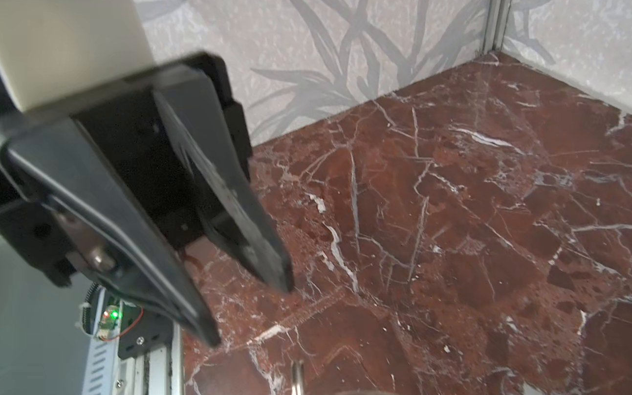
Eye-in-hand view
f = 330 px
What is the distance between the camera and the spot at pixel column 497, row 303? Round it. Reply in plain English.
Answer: The estimated depth of the spot at pixel column 497, row 303 from the camera is 36 cm.
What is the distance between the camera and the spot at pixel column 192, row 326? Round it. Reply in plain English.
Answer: The estimated depth of the spot at pixel column 192, row 326 from the camera is 8 cm.
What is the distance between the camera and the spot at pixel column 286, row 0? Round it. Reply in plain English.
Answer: The estimated depth of the spot at pixel column 286, row 0 from the camera is 62 cm.
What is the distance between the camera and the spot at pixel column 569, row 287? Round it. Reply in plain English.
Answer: The estimated depth of the spot at pixel column 569, row 287 from the camera is 36 cm.
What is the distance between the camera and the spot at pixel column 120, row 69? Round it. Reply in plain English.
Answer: The estimated depth of the spot at pixel column 120, row 69 from the camera is 13 cm.
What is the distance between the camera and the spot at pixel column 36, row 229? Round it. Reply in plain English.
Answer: The estimated depth of the spot at pixel column 36, row 229 from the camera is 12 cm.
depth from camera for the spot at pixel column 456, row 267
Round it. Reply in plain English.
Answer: Relative to the camera, the spot at pixel column 456, row 267 sits at a depth of 40 cm.
